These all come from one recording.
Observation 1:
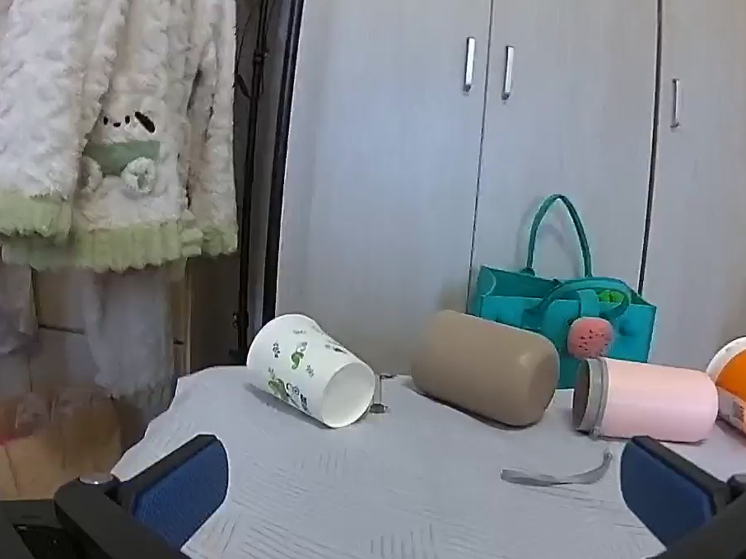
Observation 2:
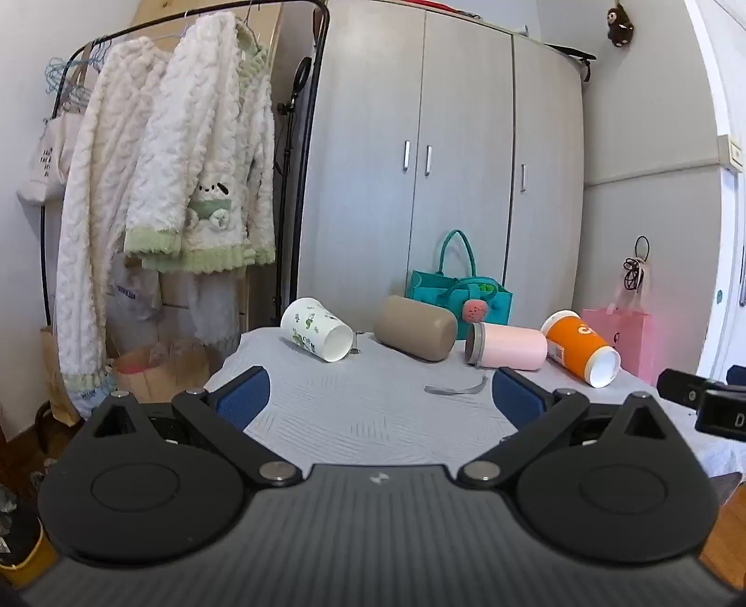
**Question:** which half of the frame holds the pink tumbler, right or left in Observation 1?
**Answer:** right

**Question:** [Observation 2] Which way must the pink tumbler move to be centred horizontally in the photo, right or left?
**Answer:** left

